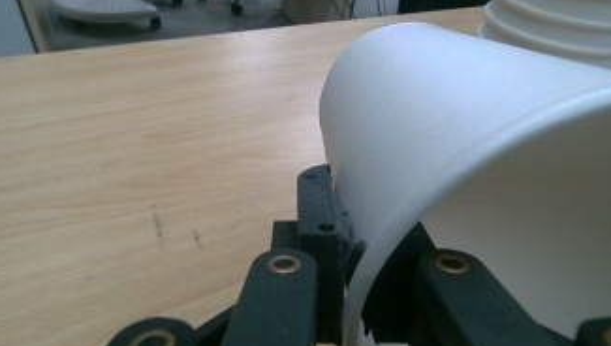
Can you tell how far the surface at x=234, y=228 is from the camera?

26.6 cm

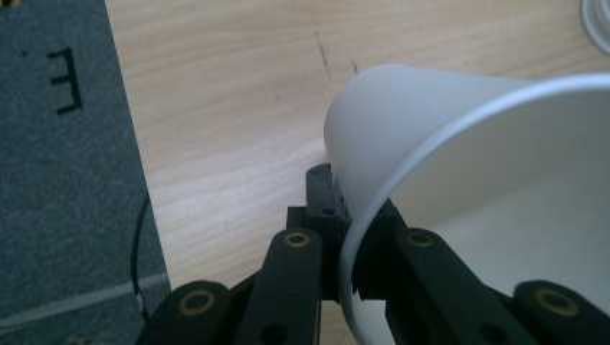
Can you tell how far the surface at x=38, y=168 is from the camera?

89.0 cm

